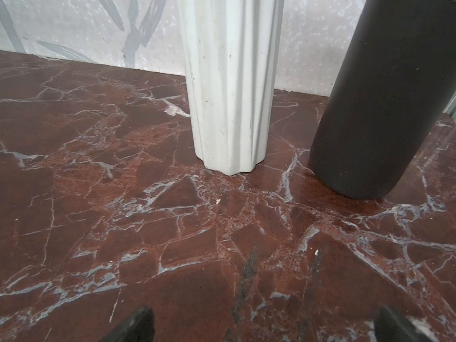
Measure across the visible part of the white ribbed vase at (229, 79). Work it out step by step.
Real size: about 7.3 cm
Endpoints: (186, 79), (274, 79)
Size in the image = 274 - 186 = 88 px
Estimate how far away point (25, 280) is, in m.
0.162
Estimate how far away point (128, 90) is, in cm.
33.9
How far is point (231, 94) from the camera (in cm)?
18.3
